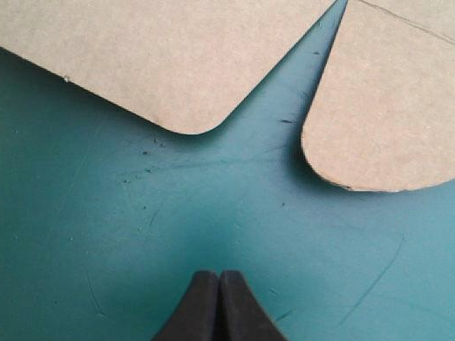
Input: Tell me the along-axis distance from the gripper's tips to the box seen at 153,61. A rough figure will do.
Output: 8 cm.
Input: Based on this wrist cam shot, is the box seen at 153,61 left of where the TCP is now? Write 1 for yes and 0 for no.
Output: 1
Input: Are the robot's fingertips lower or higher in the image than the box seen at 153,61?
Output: Lower.
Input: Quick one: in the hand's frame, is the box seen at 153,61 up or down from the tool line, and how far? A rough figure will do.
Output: 6 cm up.
